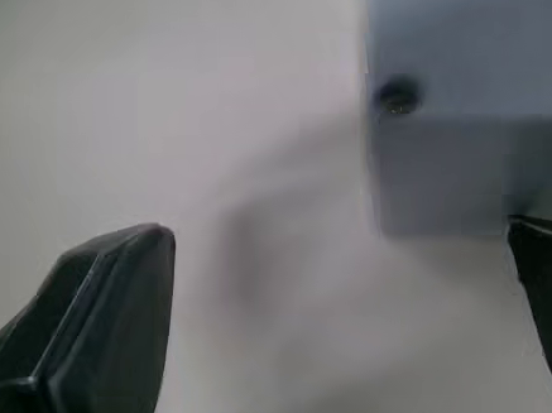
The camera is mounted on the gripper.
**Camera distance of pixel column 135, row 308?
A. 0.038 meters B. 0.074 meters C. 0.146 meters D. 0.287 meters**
B

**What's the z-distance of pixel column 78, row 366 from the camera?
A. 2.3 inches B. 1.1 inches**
A

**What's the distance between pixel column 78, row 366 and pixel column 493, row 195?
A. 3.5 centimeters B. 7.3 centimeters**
B

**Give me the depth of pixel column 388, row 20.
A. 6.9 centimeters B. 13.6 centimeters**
A

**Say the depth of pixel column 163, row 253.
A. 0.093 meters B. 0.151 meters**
A

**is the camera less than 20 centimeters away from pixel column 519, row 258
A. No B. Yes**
B

